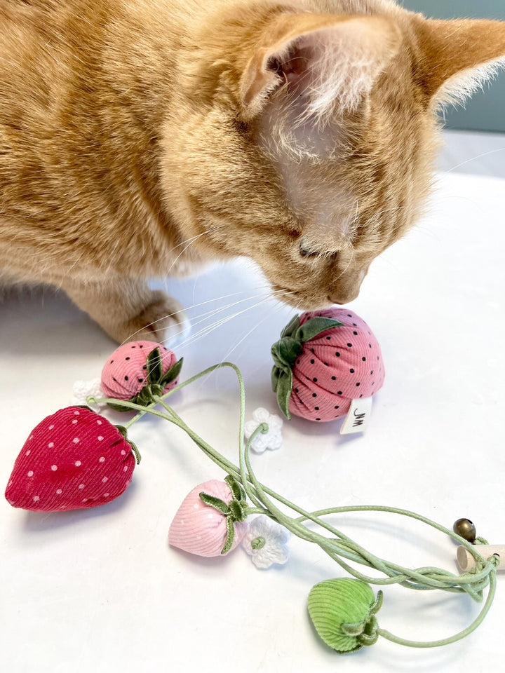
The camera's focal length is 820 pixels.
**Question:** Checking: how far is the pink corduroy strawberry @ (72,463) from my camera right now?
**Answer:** 14.5 in or so.

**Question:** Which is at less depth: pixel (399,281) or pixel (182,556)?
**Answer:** Should be pixel (182,556).

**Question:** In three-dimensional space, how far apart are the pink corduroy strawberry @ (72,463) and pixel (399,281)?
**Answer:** Around 10.4 in, point to point.

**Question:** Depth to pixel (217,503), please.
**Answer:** I'd say 14.4 in.

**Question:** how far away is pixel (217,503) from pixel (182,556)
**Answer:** 1.4 in or so.

